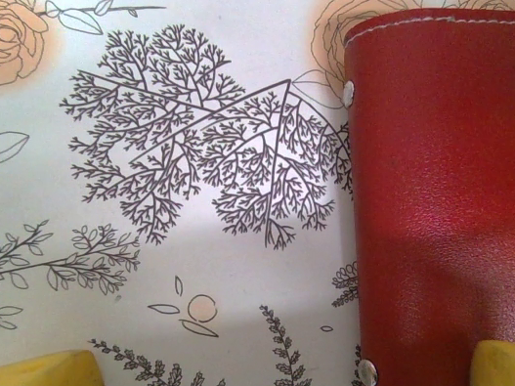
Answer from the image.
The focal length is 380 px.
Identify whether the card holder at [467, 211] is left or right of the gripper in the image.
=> Right.
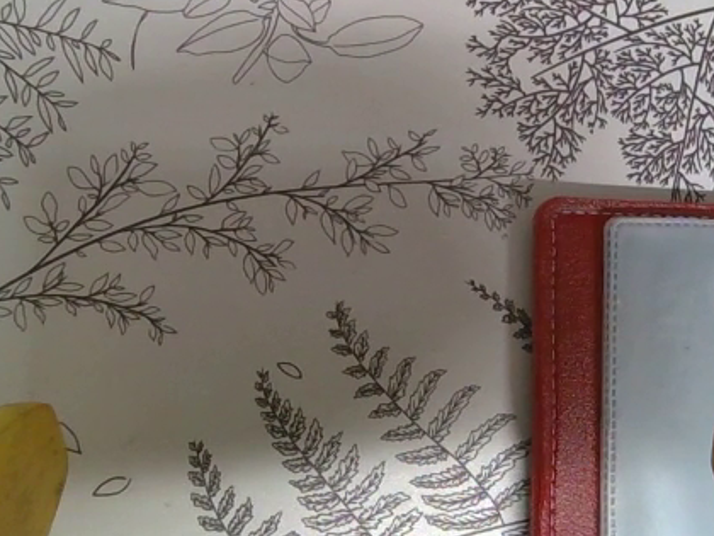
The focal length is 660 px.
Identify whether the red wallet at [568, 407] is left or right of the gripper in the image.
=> Right.
